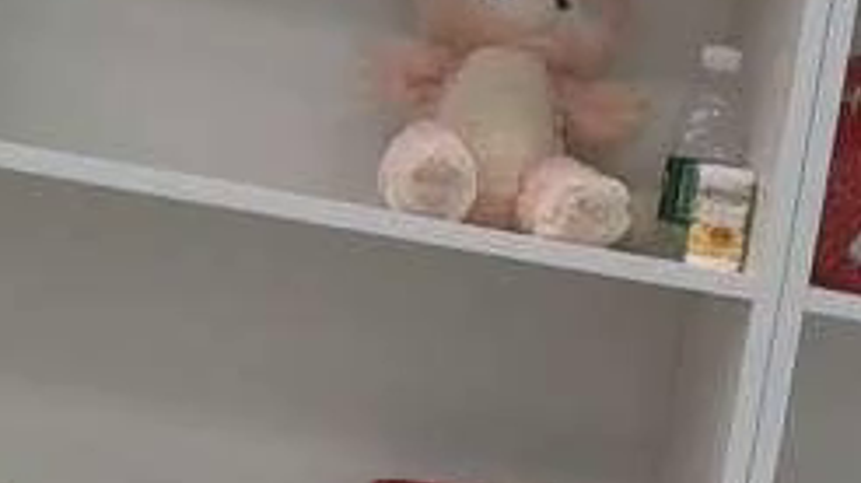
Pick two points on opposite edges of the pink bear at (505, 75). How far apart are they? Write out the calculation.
True span ≈ 21.3 cm
Opposite edges: (386, 58), (642, 95)
Span in the image = √((642 - 386)² + (95 - 58)²) = 259 px
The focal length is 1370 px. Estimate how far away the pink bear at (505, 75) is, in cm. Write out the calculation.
Depth = focal length · true span / span in the image = 1370 · 21.3 / 259 = 112.7 cm
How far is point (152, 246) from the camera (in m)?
1.22
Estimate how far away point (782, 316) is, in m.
1.00
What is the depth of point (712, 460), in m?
1.04
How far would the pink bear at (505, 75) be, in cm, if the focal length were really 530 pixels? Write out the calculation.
Depth = focal length · true span / span in the image = 530 · 21.3 / 259 = 43.6 cm
